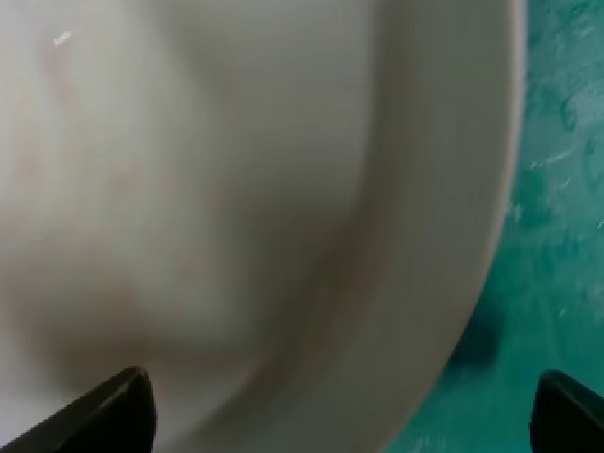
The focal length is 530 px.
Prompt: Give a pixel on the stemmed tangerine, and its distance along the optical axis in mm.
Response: No stemmed tangerine in view, so I can't say.

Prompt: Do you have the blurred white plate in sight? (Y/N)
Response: Y

